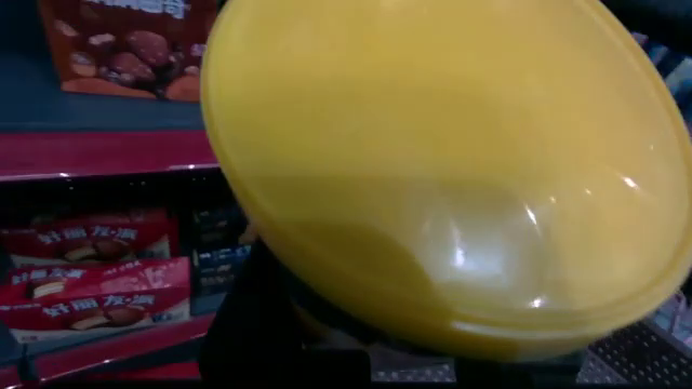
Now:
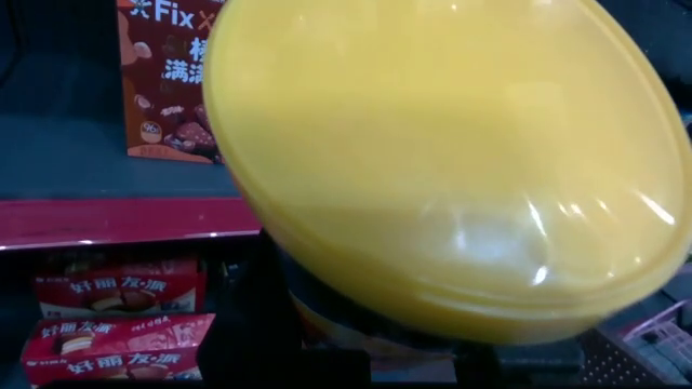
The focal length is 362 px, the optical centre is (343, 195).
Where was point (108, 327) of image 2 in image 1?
[79, 273]
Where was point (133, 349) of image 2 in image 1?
[106, 291]
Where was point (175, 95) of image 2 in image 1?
[102, 21]
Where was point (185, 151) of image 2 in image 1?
[125, 86]
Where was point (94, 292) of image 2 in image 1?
[64, 242]
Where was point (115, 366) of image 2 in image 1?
[91, 308]
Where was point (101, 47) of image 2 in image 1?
out of view
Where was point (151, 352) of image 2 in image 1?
[125, 294]
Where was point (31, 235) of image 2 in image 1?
out of view
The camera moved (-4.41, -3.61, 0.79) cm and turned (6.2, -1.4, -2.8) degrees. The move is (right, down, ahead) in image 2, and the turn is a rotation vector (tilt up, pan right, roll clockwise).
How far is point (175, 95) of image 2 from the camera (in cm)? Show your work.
Same point in image 1: (102, 21)
Lens distortion: small
Corrected for the turn = (102, 21) rotated by (-6.2, 1.4, 2.8) degrees = (132, 59)
Disparity in x = 132 − 175 = -43 px
Pixels from centre = 132 − 343 = -211 px
Depth = (focal length × move right − pixels from centre × move ahead) ÷ disparity = (362 × (-4.41) − (-211) × 0.79) ÷ (-43) = (-1596.42 − (-166.69)) ÷ (-43) = -1429.73 ÷ (-43) = 33.2 cm
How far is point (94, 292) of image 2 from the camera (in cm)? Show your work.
Same point in image 1: (64, 242)
Lens distortion: small
Corrected for the turn = (64, 242) rotated by (-6.2, 1.4, 2.8) degrees = (70, 268)
Disparity in x = 70 − 94 = -24 px
Pixels from centre = 70 − 343 = -273 px
Depth = (focal length × move right − pixels from centre × move ahead) ÷ disparity = (362 × (-4.41) − (-273) × 0.79) ÷ (-24) = (-1596.42 − (-215.67)) ÷ (-24) = -1380.75 ÷ (-24) = 57.5 cm
